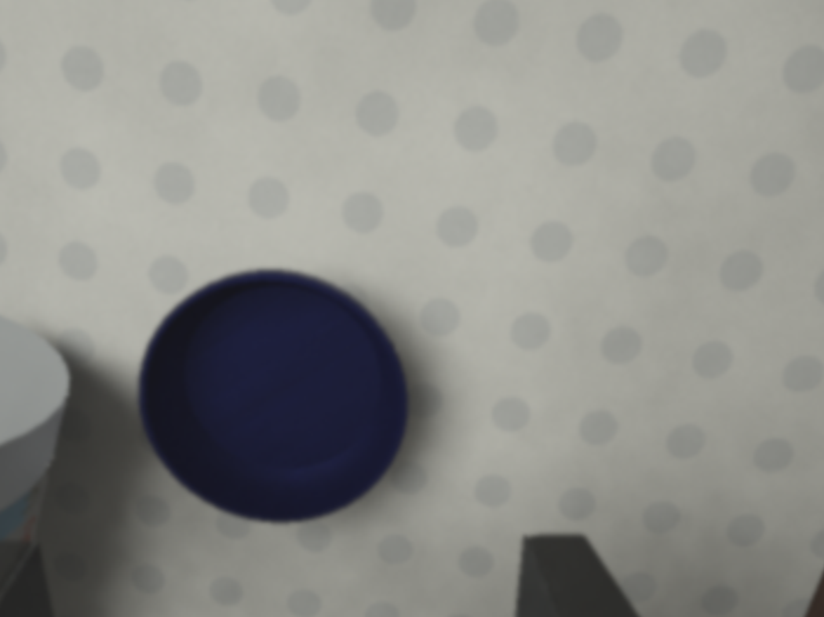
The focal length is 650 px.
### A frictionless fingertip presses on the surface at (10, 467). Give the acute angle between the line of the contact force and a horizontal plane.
Roughly 15 degrees.

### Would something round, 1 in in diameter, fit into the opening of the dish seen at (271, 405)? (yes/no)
Yes.

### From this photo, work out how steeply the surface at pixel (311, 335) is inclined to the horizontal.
Roughly 0 degrees.

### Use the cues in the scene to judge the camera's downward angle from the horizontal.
Roughly 74 degrees.

